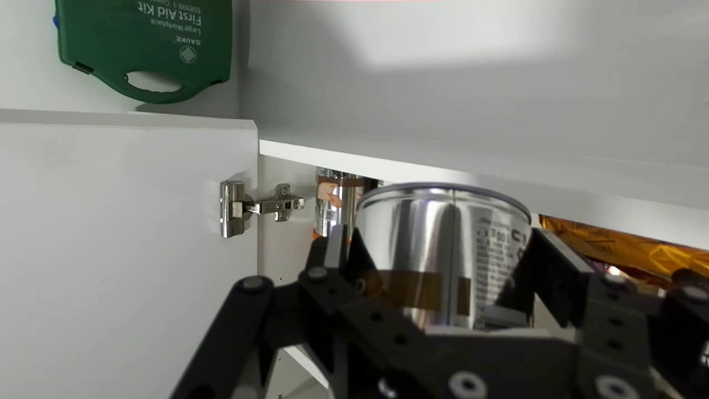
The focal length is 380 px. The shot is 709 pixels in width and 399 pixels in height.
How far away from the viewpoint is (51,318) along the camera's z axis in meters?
0.373

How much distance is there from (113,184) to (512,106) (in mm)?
480

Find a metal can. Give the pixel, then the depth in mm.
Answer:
[438,239], 133 mm

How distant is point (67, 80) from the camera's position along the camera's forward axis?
0.809 meters

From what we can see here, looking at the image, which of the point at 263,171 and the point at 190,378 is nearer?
the point at 190,378

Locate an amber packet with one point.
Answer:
(626, 241)

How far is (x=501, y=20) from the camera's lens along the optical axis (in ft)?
1.637

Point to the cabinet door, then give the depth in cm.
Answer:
(128,249), 40.3 cm

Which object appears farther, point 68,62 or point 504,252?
point 68,62

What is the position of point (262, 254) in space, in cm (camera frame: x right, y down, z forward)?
(-11.5, 7.4, 50.6)

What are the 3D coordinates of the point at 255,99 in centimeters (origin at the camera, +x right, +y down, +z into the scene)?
(-25.0, -26.5, 101.0)

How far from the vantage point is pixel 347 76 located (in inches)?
28.94

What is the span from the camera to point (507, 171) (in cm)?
27.2

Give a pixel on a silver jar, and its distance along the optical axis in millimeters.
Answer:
(332, 202), 497 millimeters

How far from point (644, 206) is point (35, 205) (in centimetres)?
46.1

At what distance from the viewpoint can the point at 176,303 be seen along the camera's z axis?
446 millimetres

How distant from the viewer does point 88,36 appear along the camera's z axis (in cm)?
75.4

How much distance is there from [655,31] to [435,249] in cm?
42.0

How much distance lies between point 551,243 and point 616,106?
0.367 m

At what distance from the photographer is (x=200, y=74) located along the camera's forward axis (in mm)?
913

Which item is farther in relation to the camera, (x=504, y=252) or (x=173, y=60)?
(x=173, y=60)
